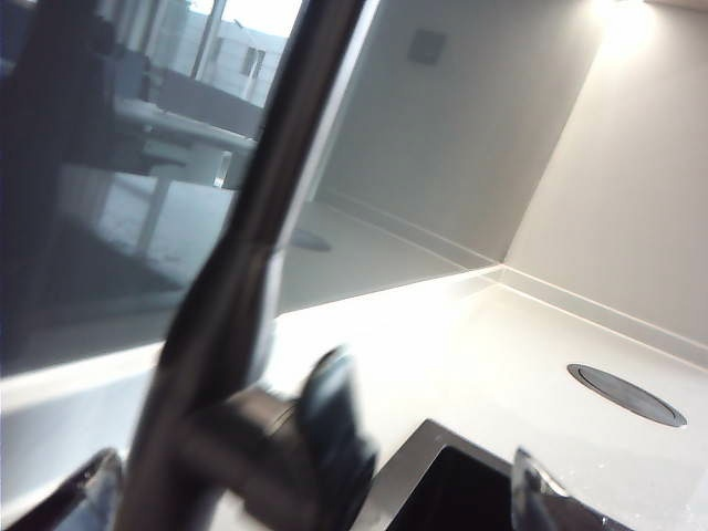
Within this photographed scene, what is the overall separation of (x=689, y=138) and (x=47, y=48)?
1327 mm

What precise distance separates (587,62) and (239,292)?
1268 millimetres

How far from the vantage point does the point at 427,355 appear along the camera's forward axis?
24.03 inches

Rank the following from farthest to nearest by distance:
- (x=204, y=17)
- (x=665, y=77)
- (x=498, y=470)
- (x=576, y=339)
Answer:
(x=665, y=77) > (x=576, y=339) > (x=498, y=470) > (x=204, y=17)

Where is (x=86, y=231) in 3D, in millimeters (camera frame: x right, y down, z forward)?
(-121, -15, 222)

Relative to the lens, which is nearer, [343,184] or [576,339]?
[343,184]

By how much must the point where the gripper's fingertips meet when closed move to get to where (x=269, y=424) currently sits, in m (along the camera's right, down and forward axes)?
(-0.024, 0.018, 0.084)

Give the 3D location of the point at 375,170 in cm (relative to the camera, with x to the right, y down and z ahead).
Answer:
(1.1, -9.1, 47.6)

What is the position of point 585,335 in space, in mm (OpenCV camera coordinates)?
(470, 146, 1068)

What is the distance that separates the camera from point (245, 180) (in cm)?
18.1

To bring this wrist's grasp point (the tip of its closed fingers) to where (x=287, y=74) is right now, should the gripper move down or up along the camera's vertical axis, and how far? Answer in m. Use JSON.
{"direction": "up", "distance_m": 0.104}

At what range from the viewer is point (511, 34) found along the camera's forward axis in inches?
25.98

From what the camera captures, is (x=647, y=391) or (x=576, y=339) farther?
(x=576, y=339)

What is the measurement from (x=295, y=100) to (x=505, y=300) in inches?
41.47

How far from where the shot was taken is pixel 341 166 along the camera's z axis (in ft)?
1.359

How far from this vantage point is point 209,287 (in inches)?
7.19

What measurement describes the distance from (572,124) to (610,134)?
9.1 centimetres

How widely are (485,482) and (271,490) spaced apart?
263 millimetres

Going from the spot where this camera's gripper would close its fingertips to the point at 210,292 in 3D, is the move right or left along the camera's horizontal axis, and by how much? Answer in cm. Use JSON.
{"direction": "left", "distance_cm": 4.6}

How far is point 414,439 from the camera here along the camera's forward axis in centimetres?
38.8

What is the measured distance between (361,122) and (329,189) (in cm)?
6.2

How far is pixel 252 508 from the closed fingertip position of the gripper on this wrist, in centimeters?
9.1

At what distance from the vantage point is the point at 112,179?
0.222 m

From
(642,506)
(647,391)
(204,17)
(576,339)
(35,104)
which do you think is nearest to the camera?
(35,104)

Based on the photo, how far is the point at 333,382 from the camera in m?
0.118

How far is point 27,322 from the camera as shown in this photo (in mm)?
209

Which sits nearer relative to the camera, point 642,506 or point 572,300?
point 642,506
